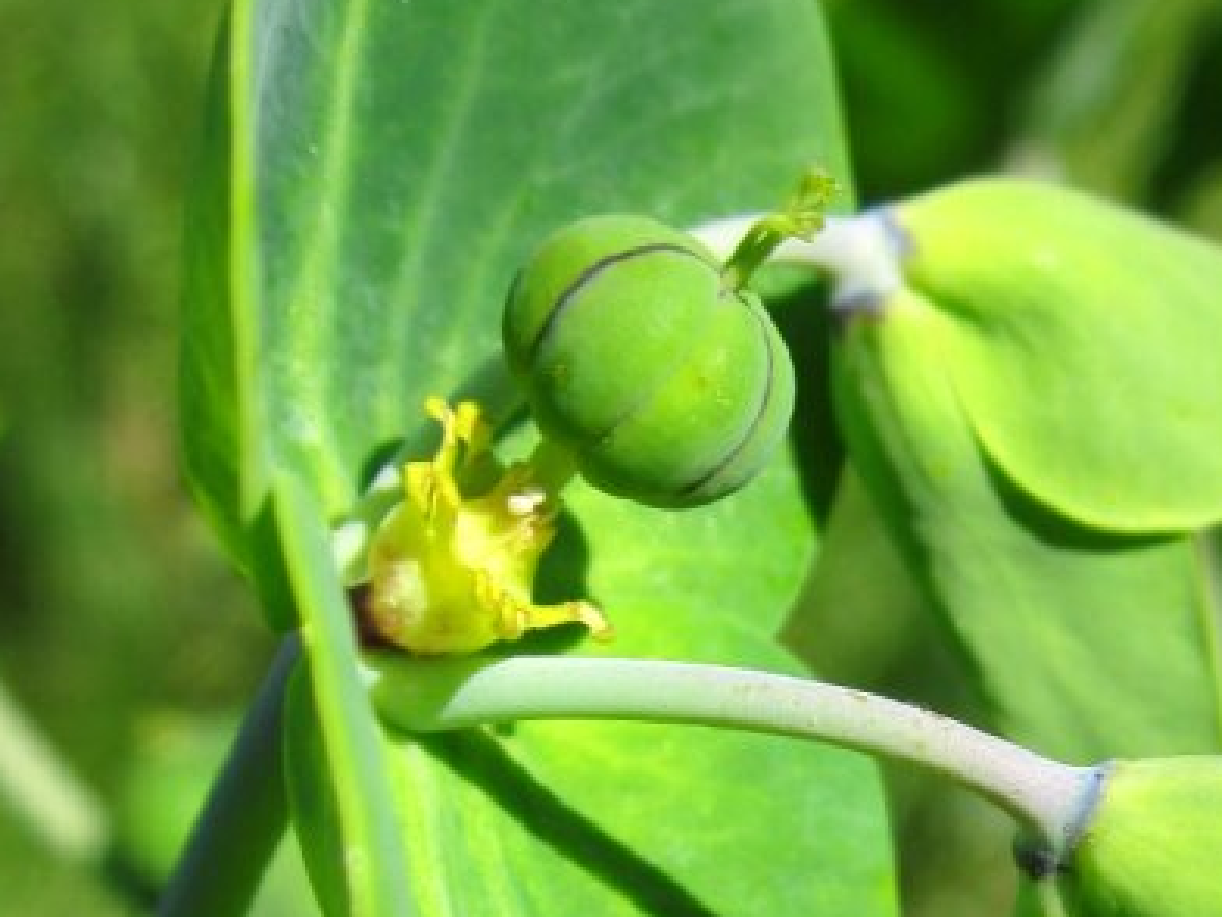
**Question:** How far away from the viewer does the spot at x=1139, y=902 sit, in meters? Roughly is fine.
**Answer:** 0.15 m.

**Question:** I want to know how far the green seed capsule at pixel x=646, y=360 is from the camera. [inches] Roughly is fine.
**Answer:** 6 in.

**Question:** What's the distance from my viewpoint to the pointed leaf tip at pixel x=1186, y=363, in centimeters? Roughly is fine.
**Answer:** 16 cm.

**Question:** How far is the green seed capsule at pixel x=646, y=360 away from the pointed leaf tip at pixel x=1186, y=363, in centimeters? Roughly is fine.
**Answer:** 3 cm.

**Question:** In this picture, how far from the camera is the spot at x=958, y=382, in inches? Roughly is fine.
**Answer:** 7 in.

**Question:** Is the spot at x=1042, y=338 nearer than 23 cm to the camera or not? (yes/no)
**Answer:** Yes.

